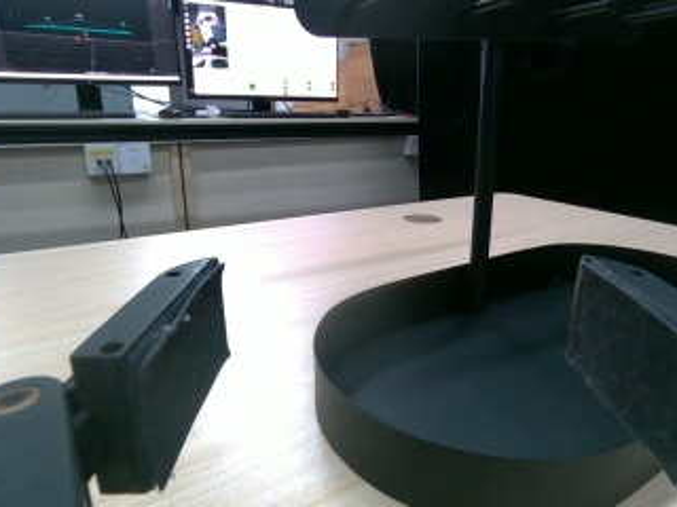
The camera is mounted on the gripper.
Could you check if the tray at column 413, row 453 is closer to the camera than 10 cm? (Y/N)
N
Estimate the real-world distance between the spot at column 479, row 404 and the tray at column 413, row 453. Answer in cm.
approx. 7.4 cm
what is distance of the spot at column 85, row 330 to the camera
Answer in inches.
approx. 11.4 in
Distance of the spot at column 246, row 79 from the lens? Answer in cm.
approx. 130.9 cm
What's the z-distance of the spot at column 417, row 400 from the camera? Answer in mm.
approx. 215 mm
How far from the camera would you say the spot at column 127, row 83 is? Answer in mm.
approx. 1211 mm
